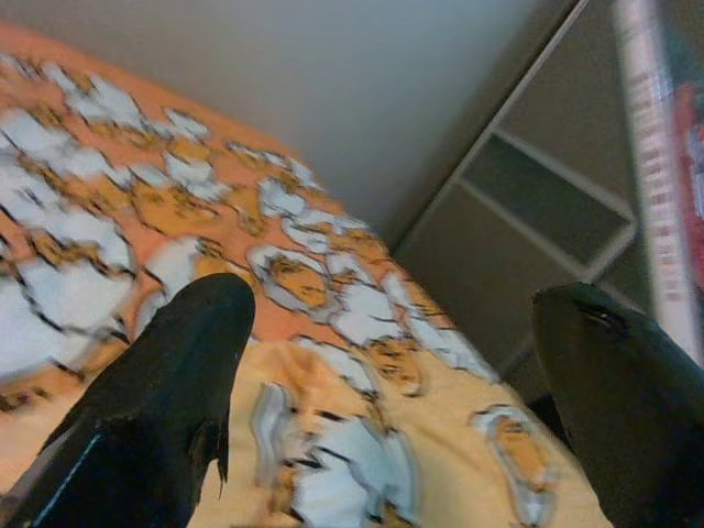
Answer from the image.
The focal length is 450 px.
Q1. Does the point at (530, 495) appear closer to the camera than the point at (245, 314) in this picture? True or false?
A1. false

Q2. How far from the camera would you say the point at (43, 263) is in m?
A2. 0.445 m

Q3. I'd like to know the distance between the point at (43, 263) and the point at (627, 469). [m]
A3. 0.518 m

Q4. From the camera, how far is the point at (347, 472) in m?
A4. 0.381 m

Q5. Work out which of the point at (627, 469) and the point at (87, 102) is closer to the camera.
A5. the point at (627, 469)

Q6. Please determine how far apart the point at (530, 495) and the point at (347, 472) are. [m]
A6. 0.350 m

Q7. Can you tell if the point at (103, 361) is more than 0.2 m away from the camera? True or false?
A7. true

